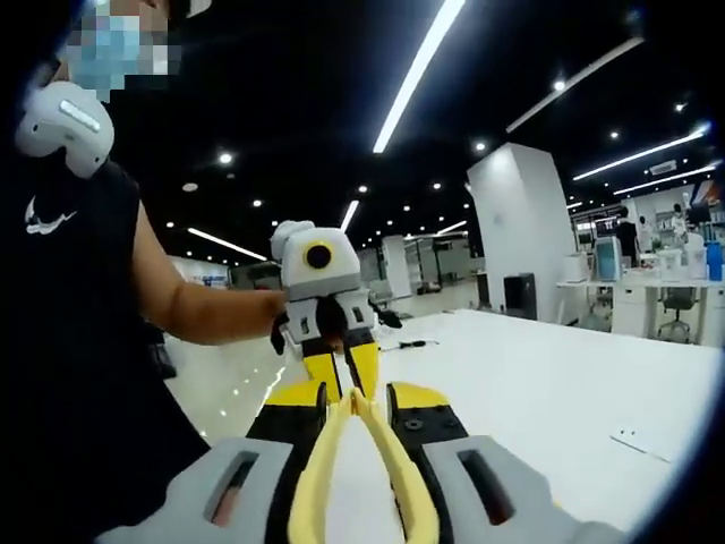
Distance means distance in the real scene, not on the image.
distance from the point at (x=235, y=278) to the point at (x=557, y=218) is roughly 7.02m
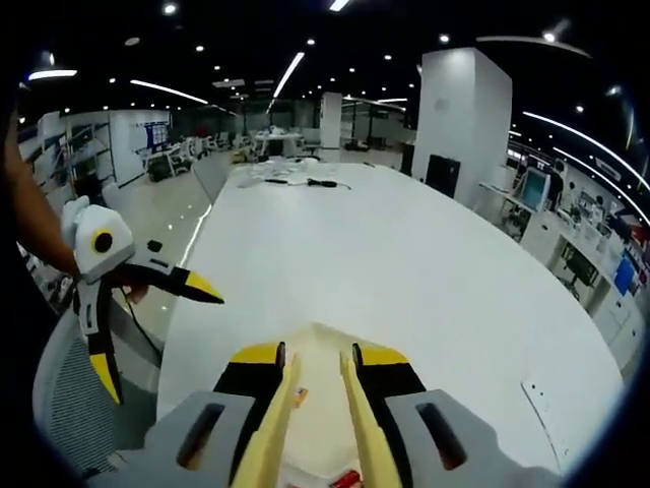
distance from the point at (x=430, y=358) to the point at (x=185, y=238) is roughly 2.64m
